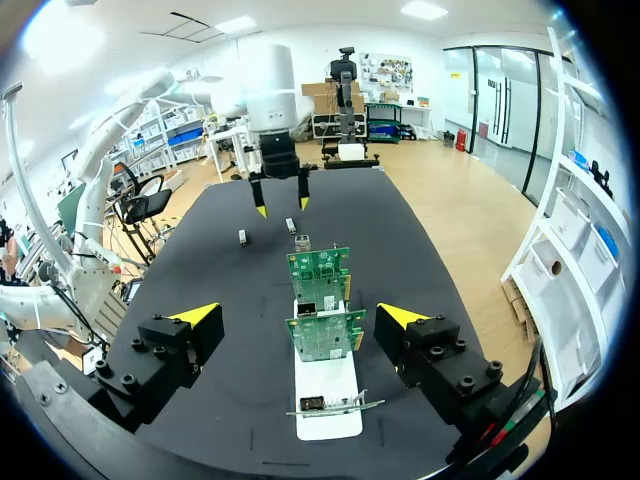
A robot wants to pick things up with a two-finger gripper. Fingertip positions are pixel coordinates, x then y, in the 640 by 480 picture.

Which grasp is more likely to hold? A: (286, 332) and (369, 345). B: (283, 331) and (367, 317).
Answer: B

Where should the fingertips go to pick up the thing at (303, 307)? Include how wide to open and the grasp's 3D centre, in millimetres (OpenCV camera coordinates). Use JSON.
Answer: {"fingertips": [[276, 336], [371, 311]], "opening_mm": 88, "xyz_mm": [17, 82, 174]}

